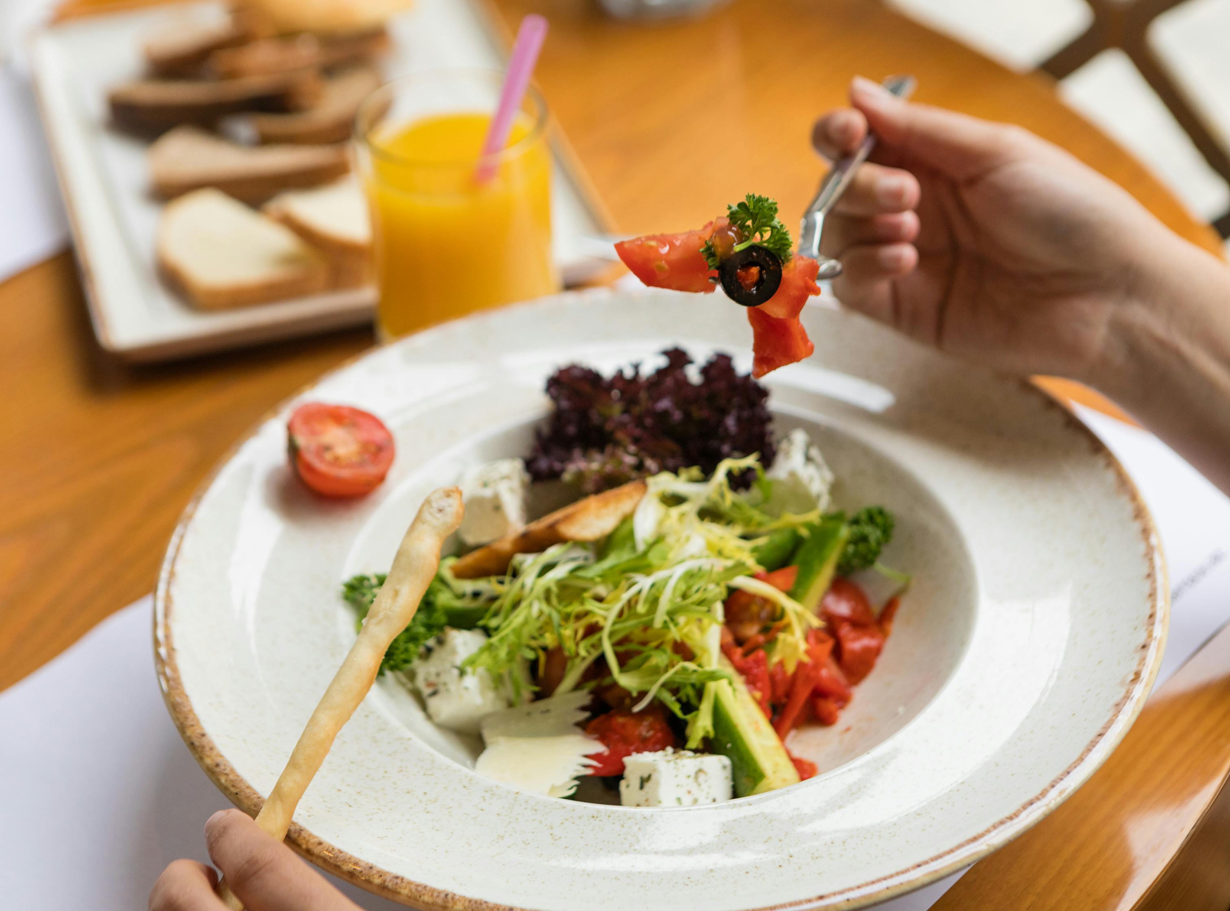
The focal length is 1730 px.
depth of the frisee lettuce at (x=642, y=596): 54.6 cm
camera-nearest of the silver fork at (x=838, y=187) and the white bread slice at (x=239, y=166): the silver fork
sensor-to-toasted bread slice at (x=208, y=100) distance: 84.0 cm
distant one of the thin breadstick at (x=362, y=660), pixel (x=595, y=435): pixel (x=595, y=435)
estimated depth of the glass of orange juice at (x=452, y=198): 67.8 cm
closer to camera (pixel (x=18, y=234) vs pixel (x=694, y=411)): pixel (x=694, y=411)
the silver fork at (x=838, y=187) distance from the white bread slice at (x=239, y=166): 33.3 cm
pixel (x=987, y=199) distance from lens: 62.9 cm
